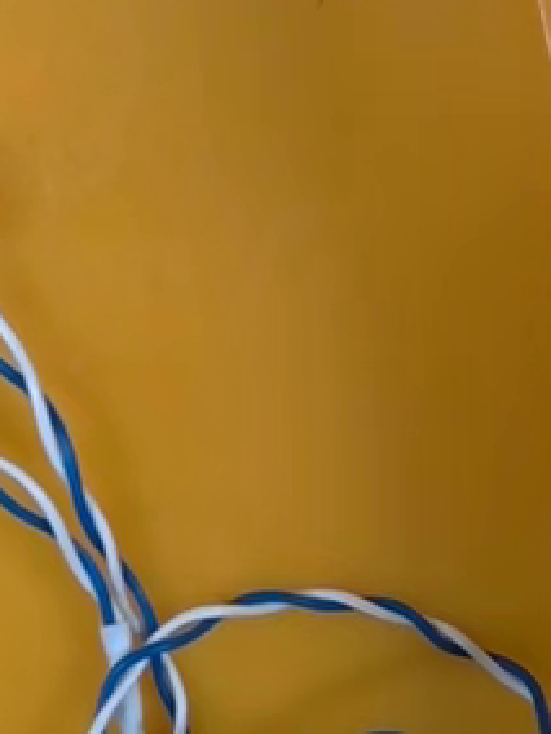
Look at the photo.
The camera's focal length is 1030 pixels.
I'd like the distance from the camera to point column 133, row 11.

Around 0.096 m

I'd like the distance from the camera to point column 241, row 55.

Around 0.099 m

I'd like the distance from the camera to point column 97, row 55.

Around 0.096 m

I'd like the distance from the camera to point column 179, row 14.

Around 0.097 m

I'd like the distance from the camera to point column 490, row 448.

Around 0.105 m

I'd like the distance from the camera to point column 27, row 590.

Around 0.096 m

